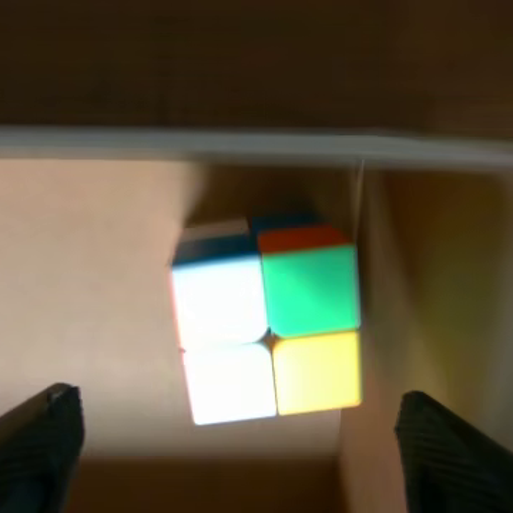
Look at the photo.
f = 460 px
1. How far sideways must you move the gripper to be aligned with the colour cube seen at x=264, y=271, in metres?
0.007 right
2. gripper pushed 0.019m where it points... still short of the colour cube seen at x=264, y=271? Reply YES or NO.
YES
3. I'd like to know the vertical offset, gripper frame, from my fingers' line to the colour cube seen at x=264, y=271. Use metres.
0.015 up
